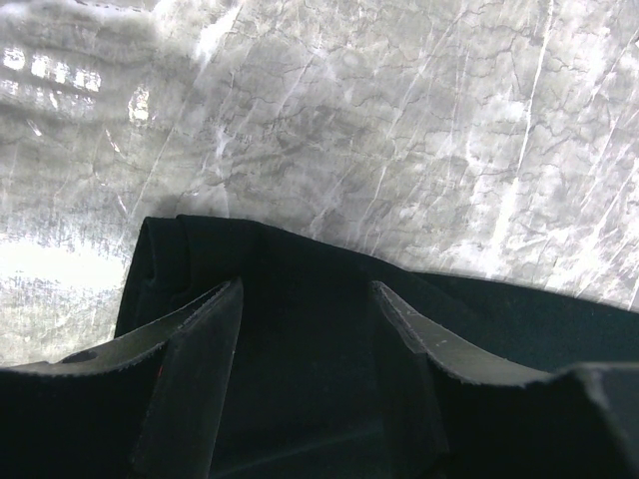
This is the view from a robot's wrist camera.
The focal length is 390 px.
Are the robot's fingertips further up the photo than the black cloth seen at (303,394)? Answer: Yes.
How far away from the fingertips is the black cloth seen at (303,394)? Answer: 52 mm.
